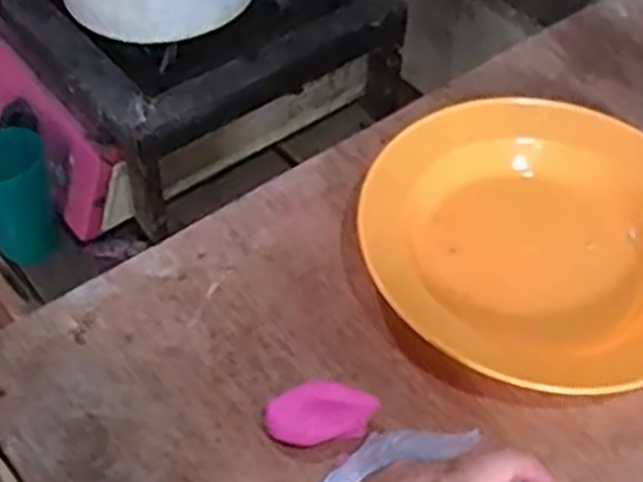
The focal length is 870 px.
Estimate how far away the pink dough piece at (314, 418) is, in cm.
47.8
